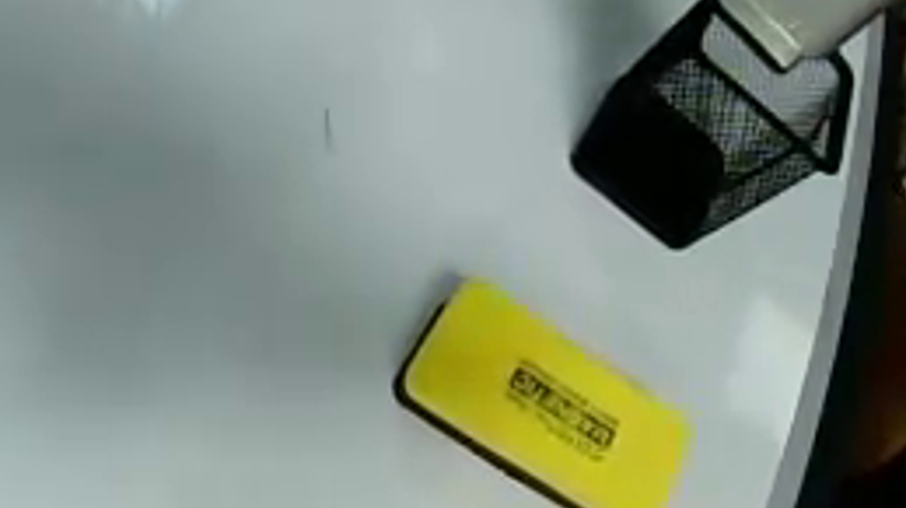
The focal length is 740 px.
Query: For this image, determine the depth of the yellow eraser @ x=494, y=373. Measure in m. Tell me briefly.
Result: Looking through the camera, the yellow eraser @ x=494, y=373 is about 0.263 m away.
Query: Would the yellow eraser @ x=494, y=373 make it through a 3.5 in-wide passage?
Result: yes
